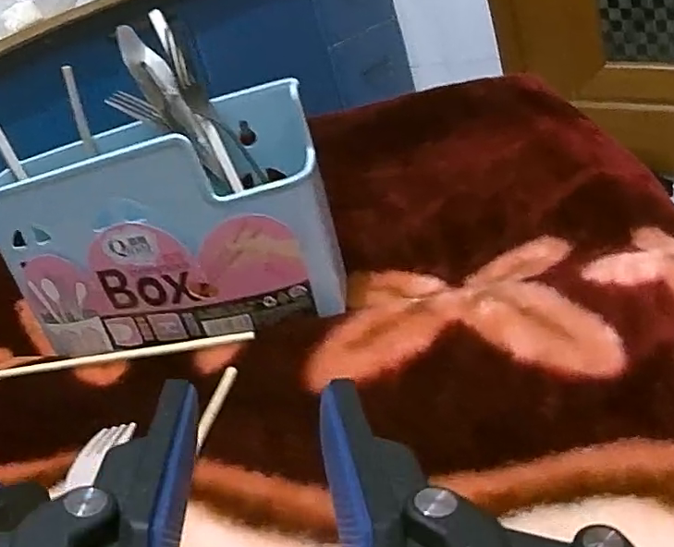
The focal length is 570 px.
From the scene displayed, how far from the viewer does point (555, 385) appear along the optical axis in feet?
0.683

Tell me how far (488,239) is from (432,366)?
0.377 ft

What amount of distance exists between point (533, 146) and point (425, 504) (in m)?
0.336

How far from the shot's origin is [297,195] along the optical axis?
26.7 cm

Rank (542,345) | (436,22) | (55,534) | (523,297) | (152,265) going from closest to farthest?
(55,534) < (542,345) < (523,297) < (152,265) < (436,22)

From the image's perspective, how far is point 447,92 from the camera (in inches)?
20.65

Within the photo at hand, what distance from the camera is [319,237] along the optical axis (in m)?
0.282

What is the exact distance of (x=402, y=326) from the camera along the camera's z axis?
263 mm

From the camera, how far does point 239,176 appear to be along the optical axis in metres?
0.317

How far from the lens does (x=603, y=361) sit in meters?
0.210

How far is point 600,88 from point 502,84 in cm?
106.6

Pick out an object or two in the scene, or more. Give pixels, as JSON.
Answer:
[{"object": "fork", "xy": [95, 457]}]

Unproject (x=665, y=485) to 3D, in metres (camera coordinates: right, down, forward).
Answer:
(0.111, 0.070, 0.157)

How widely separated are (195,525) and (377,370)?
100 millimetres

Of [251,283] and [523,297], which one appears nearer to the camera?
[523,297]

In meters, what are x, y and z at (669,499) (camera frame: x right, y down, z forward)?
(0.111, 0.073, 0.152)

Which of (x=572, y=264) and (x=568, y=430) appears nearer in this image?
(x=568, y=430)

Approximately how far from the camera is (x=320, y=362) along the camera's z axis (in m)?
0.257
